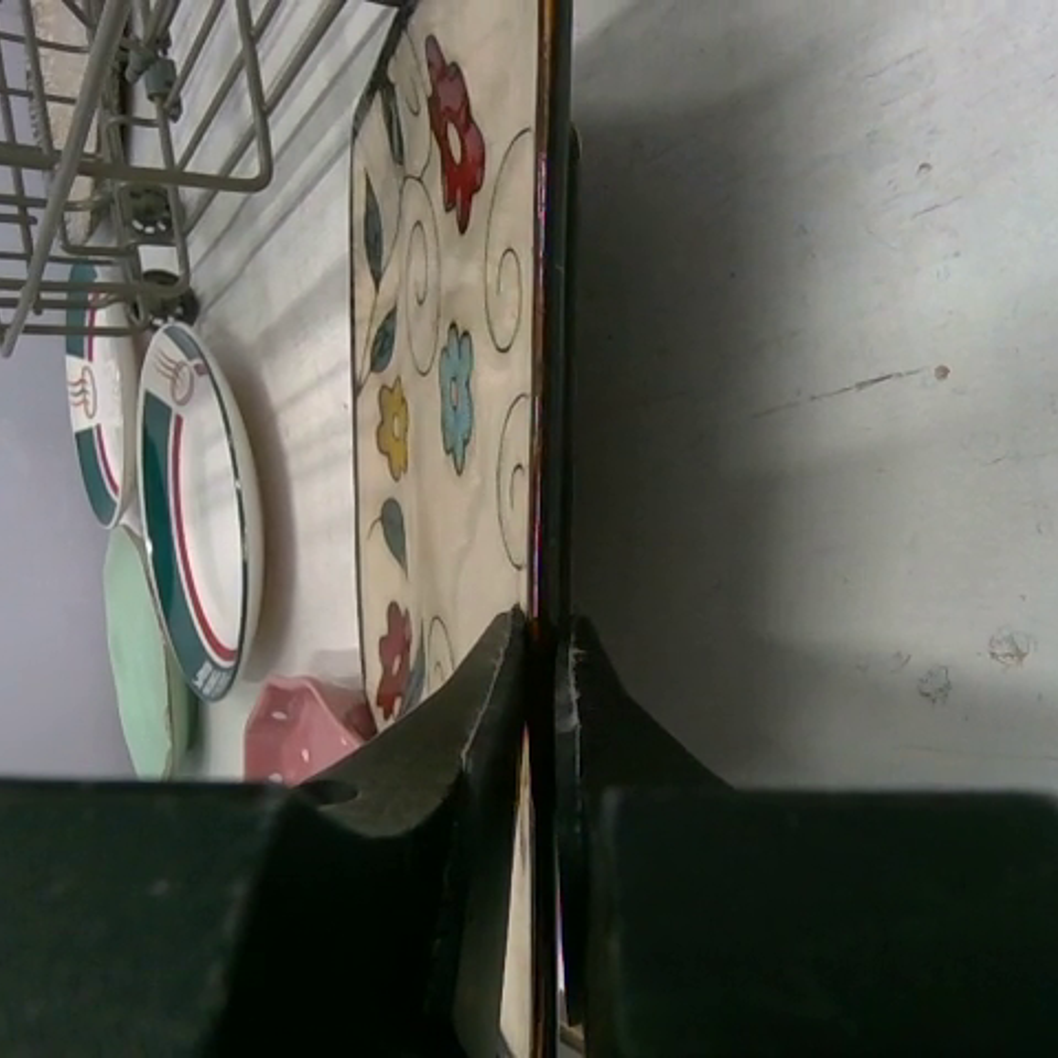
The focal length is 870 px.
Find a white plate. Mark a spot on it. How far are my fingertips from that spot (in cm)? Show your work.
Where the fingertips would meet: pixel (546, 638), depth ≈ 14.9 cm
White plate: pixel (197, 474), depth ≈ 49.1 cm
Ahead = object depth - fingertip depth = 49.1 - 14.9 = 34.2 cm
Right of the fingertips ≈ -21.4 cm
Down from the fingertips ≈ -5.5 cm
Straight-line distance = √(ahead² + right² + down²) = √(34.2² + (-21.4)² + (-5.5)²) = 40.7 cm
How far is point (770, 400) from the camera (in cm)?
17.6
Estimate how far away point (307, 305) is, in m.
0.358
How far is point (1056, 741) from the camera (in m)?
0.138
